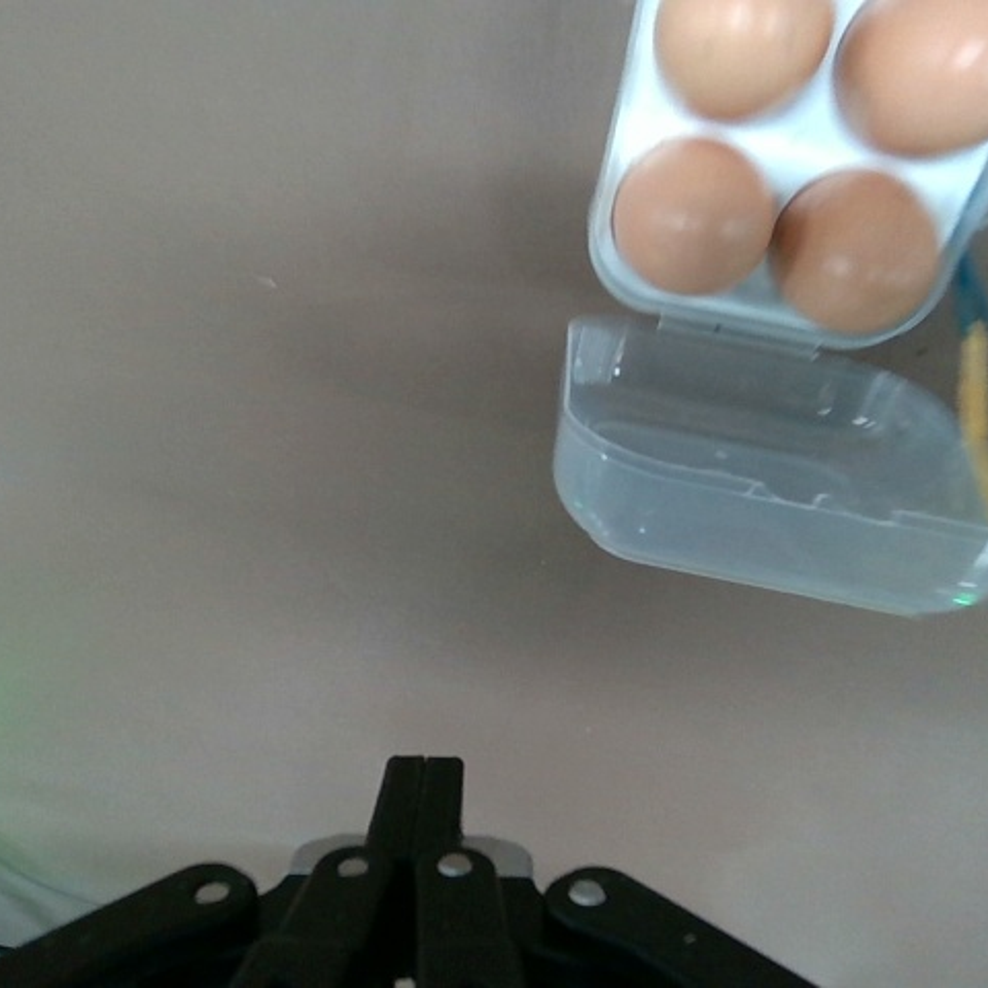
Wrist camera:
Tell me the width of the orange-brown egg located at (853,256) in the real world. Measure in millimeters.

43 millimeters

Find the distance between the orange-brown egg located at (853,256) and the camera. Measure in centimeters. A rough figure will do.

20 centimeters

